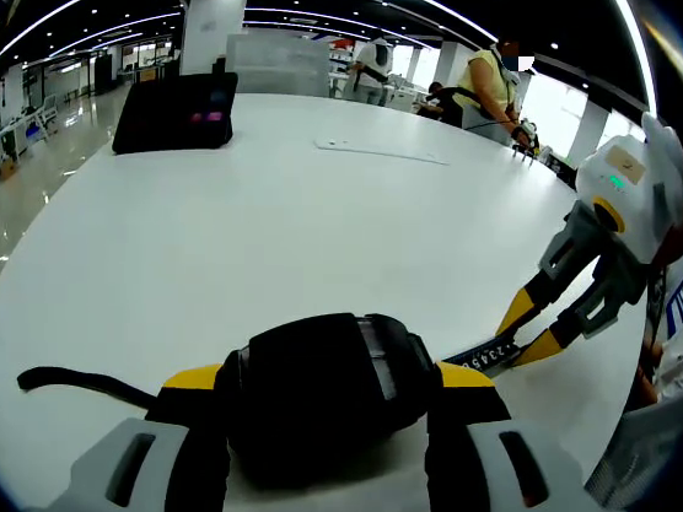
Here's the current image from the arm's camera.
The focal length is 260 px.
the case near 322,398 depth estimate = 7 cm
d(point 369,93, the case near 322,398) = 291 cm
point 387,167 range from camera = 44 cm
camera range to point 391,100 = 277 cm
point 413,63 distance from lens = 522 cm
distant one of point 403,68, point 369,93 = point 403,68
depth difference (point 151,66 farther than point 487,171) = 253 cm
